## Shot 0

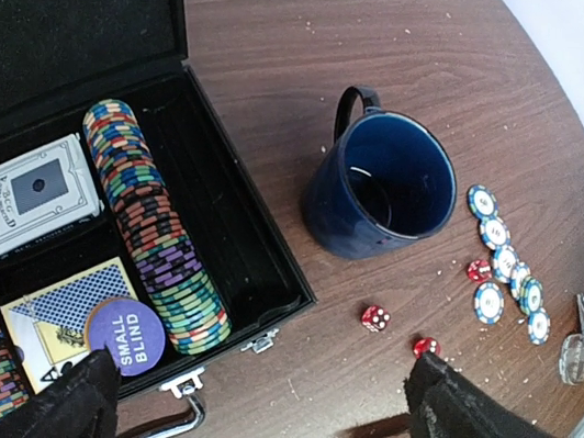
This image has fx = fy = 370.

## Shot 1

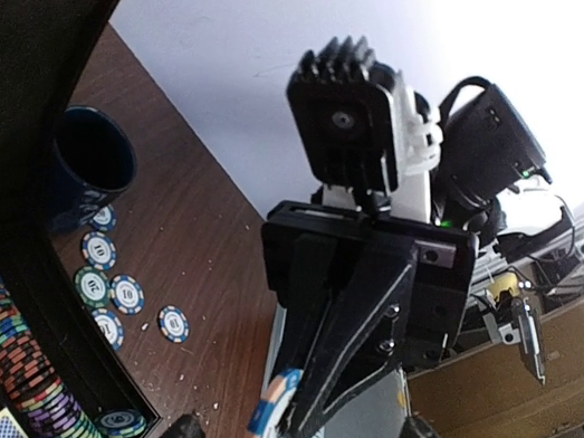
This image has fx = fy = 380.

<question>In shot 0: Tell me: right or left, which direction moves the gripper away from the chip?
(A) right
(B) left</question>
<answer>(B) left</answer>
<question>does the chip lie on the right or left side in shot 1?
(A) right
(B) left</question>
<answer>(B) left</answer>
